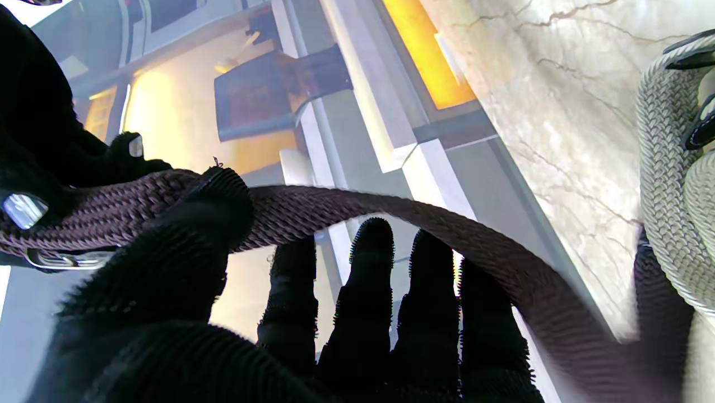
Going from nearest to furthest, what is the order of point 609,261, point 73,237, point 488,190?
point 73,237, point 609,261, point 488,190

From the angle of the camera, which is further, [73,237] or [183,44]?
[183,44]

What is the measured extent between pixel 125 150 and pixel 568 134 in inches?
14.53

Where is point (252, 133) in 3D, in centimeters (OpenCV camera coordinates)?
(-18.2, -11.8, 53.3)

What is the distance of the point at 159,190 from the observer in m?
0.127

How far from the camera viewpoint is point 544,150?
14.11 inches

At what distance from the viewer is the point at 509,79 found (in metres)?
0.381

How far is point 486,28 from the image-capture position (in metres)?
0.387

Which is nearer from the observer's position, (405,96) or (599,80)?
(599,80)

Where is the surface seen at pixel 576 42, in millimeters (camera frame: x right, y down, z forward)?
(174, -126, 251)

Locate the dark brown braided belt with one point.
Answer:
(346, 205)

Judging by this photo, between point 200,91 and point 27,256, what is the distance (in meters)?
0.548

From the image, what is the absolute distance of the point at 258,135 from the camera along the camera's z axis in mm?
529

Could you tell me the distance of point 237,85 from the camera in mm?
587

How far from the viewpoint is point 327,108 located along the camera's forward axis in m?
0.529

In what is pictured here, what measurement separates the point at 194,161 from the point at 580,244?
1.897 feet

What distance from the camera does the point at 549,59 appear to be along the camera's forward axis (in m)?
0.291

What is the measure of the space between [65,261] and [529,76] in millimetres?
407
